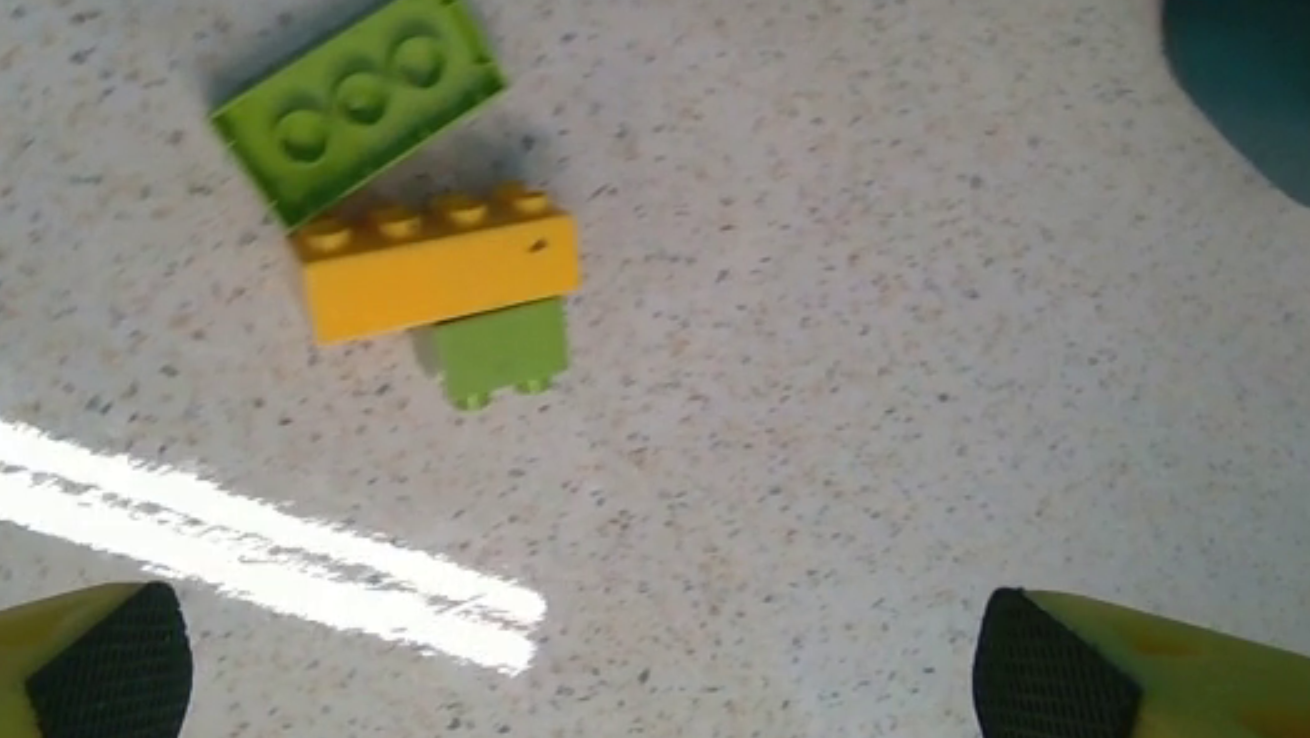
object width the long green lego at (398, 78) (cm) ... 3.1
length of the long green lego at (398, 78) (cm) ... 6.3
